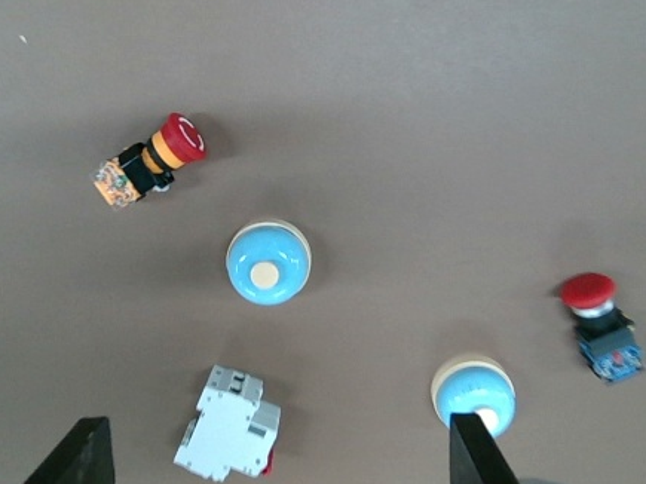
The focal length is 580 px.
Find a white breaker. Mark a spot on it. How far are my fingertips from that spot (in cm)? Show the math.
Where the fingertips would meet: at (280, 425), depth ≈ 16.4 cm
White breaker: at (233, 432), depth ≈ 44.1 cm
Forward = object depth − fingertip depth = 44.1 − 16.4 = 27.7 cm
Right of the fingertips ≈ -5.4 cm
Down from the fingertips ≈ 10.7 cm
Straight-line distance = √(forward² + right² + down²) = √(27.7² + (-5.4)² + 10.7²) = 30.2 cm
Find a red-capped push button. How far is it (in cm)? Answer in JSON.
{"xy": [587, 291], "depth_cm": 41.7}
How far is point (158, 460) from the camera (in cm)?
49.0
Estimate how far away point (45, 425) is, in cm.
48.5
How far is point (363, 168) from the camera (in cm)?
42.5
